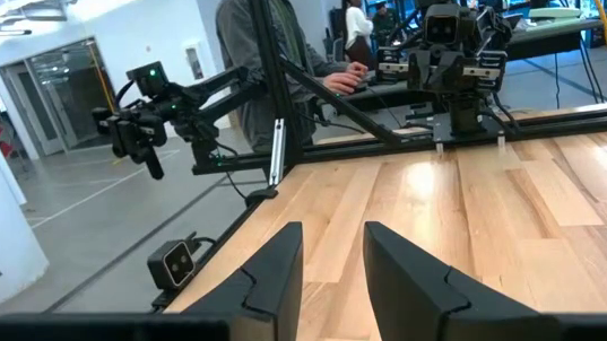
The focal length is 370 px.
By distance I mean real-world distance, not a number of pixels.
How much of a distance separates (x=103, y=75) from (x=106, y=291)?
150.93 inches

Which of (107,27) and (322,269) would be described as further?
(107,27)

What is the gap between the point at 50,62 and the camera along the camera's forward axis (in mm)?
4823

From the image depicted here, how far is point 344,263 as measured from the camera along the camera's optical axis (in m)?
0.427

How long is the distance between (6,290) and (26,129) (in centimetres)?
336.5

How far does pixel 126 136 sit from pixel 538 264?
73.4 cm

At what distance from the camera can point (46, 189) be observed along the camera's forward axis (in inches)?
173.51

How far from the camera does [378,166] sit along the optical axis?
71.2 centimetres

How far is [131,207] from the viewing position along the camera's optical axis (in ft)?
11.314

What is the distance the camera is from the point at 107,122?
0.741 meters

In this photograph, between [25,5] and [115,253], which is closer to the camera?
[115,253]

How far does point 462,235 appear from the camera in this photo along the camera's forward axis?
43.1 cm

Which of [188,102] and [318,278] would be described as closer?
[318,278]

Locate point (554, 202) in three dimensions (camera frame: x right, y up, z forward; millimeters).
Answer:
(313, -40, 454)

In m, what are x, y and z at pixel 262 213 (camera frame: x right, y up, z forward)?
(-0.068, -0.073, 0.612)

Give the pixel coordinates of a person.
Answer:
(246,35)

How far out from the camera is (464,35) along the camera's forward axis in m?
0.554

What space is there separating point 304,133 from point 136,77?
41.1cm
